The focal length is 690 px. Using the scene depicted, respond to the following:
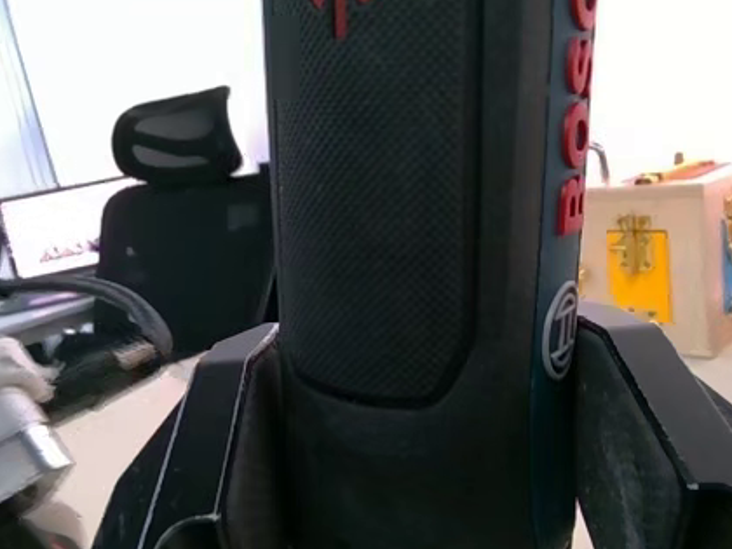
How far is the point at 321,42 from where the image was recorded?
0.222 ft

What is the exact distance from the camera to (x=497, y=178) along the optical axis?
6.7cm

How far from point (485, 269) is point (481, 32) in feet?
0.07

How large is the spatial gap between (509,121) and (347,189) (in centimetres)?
1.7

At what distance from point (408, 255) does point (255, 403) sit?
26 mm

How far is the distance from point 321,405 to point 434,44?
4.0 centimetres

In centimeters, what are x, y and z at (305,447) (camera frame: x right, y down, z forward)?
(-0.7, 2.1, 8.1)

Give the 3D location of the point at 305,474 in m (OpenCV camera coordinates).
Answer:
(-0.007, 0.024, 0.082)

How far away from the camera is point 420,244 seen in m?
0.07

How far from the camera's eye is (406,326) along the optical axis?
2.79 inches

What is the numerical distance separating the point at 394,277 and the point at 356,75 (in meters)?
0.02

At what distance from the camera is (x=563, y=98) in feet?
0.23

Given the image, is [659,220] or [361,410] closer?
[361,410]

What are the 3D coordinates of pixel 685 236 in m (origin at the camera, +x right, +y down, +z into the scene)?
(0.242, -0.028, 0.522)

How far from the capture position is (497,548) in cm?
7.8

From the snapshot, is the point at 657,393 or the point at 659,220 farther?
the point at 659,220

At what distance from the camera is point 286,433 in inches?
3.33

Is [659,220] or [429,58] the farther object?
[659,220]

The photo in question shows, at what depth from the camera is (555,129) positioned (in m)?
0.07

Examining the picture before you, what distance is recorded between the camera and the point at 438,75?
0.213 feet

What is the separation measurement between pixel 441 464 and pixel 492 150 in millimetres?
34
